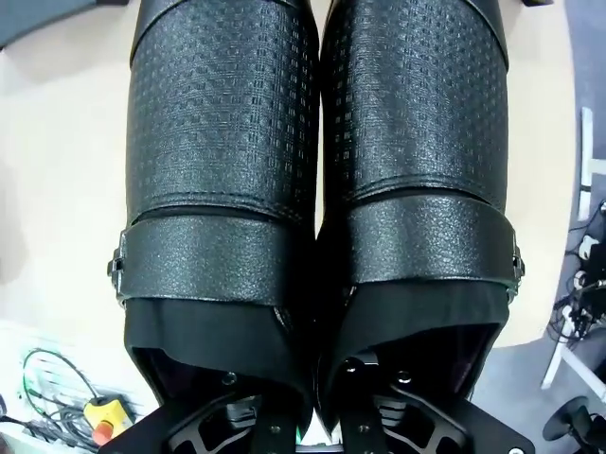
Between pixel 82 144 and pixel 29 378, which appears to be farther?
pixel 29 378

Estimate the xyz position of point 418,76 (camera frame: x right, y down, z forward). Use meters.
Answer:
(0.034, -0.047, 0.090)

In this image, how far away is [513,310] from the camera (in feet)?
1.107

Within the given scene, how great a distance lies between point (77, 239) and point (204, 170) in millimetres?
342

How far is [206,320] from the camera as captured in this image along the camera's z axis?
0.276 ft

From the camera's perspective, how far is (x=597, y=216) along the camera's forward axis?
45.49 inches

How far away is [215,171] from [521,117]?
33.0 cm

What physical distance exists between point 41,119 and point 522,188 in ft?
1.790

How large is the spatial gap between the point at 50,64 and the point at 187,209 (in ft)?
1.265

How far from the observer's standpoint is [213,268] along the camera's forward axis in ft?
0.282

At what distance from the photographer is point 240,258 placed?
0.287ft

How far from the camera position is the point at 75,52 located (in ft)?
0.934

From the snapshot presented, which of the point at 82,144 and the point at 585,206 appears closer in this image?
the point at 82,144

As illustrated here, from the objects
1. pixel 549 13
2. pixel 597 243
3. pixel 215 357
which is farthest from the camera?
pixel 597 243

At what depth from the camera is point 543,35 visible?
26.0 centimetres

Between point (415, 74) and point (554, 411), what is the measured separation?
2.234 metres

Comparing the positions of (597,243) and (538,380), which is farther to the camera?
(538,380)

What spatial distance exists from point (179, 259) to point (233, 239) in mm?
16

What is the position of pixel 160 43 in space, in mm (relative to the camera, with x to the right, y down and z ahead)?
(-46, -61, 92)

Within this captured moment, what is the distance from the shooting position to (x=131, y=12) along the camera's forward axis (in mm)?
274

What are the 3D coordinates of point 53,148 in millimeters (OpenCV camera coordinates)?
(-290, -100, 312)

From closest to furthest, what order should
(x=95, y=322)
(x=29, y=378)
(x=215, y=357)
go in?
(x=215, y=357)
(x=95, y=322)
(x=29, y=378)

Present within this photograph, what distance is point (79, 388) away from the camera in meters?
0.557
